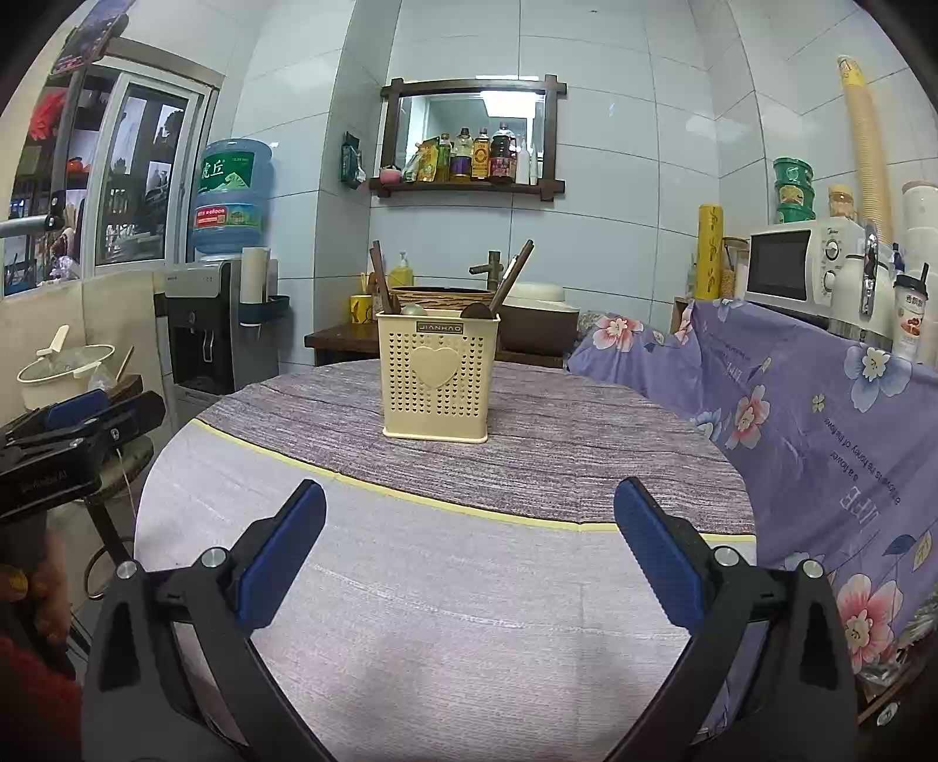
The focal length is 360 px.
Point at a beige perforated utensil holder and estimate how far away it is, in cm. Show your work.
Location: (438, 358)
Opposite edges: (381, 370), (491, 378)
Size in pixels = sqrt((491 - 381)^2 + (378 - 370)^2) = 110 px
Real size: about 13.2 cm
Distance = focal length * real size / size in pixels = 360 * 13.2 / 110 = 43.2 cm
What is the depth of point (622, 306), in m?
1.339
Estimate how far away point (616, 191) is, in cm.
121.0
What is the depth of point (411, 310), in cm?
46.0
